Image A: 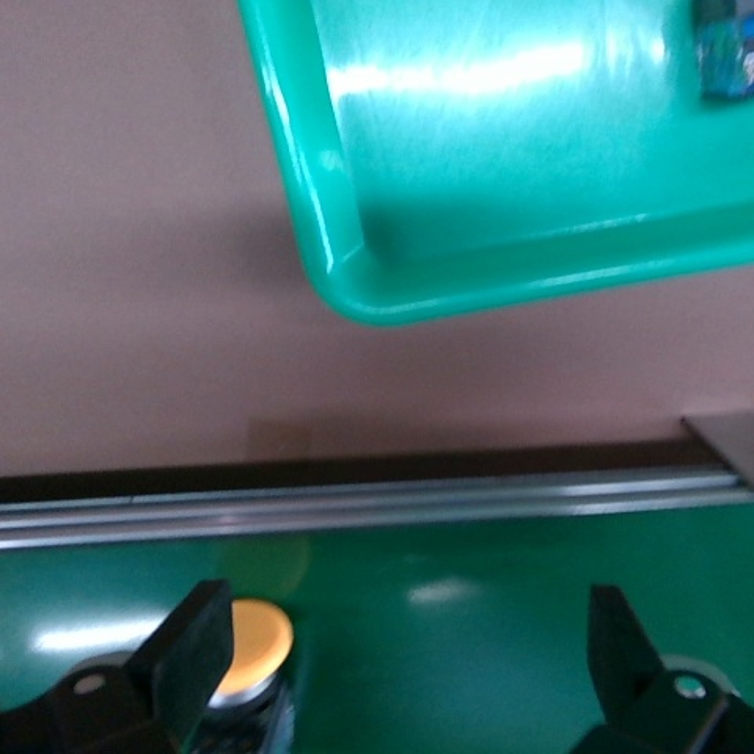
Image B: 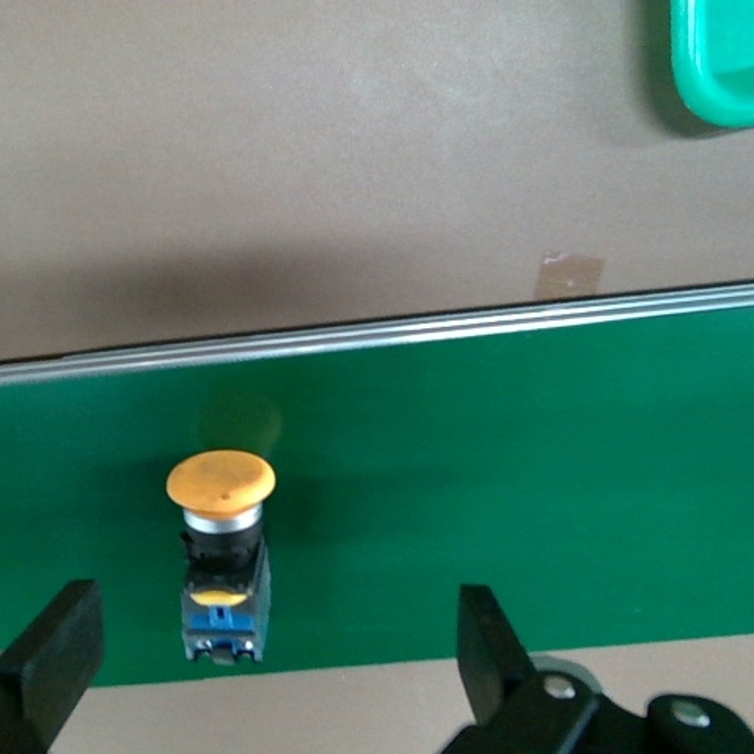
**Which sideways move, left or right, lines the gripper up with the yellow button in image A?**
left

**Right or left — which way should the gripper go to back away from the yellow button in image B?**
right

